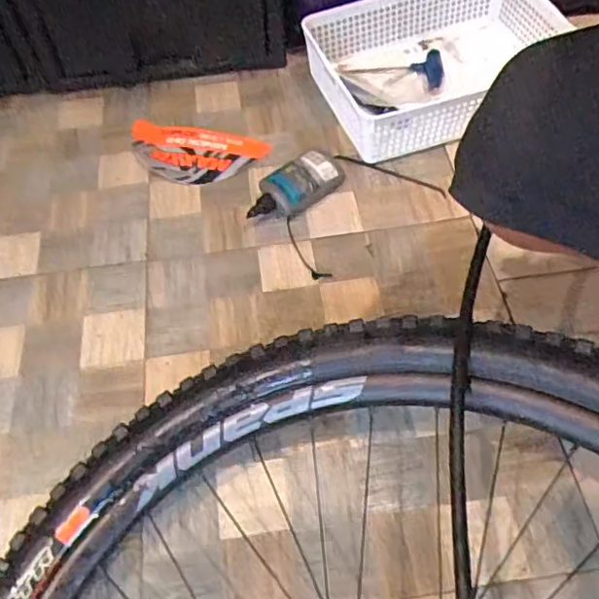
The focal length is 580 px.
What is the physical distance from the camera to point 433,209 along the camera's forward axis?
0.729m

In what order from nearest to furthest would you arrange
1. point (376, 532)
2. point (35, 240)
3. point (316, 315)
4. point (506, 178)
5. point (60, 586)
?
point (506, 178)
point (60, 586)
point (376, 532)
point (316, 315)
point (35, 240)

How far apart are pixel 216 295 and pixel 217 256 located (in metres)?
0.057

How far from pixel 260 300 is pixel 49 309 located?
0.794ft

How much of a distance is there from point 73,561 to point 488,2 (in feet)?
3.027

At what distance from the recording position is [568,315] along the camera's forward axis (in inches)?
25.00

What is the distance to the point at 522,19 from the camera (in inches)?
35.98

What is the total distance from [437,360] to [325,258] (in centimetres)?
24.1

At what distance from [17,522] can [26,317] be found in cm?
22.9

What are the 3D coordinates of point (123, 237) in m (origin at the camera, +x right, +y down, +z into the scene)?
(-0.218, -0.077, 0.724)

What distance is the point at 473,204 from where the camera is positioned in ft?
1.279

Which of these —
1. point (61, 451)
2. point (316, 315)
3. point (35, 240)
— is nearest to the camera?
point (61, 451)

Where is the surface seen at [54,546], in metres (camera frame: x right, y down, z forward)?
(-0.196, 0.199, 0.469)

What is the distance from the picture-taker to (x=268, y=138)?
31.75 inches

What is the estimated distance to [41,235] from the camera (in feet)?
2.368

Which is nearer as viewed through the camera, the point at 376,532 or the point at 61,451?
the point at 376,532

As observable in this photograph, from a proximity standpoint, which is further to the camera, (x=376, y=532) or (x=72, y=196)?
(x=72, y=196)

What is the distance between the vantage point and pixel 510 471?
0.544 metres

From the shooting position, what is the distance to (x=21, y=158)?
32.26 inches

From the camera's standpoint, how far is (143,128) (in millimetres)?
834

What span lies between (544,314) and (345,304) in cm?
21.7

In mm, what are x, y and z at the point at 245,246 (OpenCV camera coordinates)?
(-66, -65, 712)

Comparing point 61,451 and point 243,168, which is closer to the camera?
point 61,451
